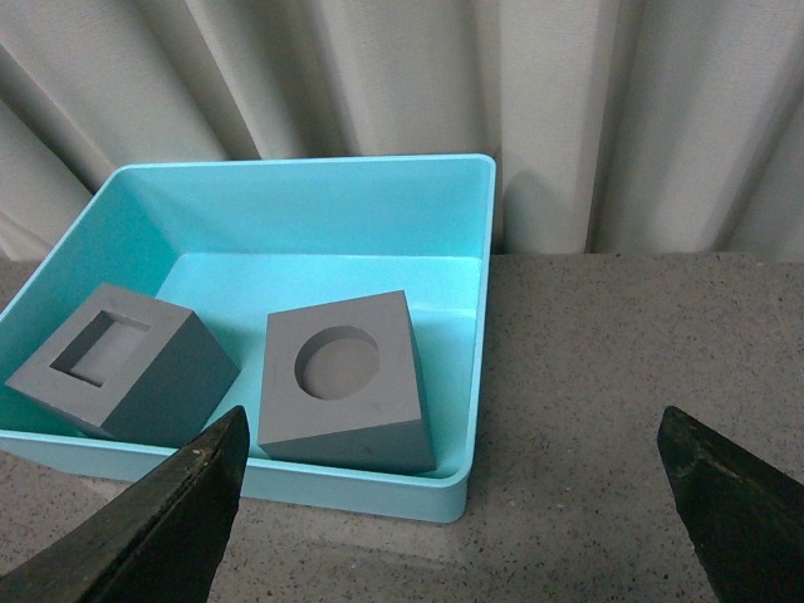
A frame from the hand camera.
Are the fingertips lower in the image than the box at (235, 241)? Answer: Yes.
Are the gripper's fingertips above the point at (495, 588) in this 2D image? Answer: Yes.
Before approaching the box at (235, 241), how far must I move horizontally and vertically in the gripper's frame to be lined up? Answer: Left: 6.5 inches, then down: 4.4 inches.
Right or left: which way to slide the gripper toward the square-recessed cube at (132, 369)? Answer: Left.
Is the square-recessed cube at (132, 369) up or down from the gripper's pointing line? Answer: Down.
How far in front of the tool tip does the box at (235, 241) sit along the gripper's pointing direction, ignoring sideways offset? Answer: 14.1 inches.
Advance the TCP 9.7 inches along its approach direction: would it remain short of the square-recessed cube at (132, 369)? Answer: No.
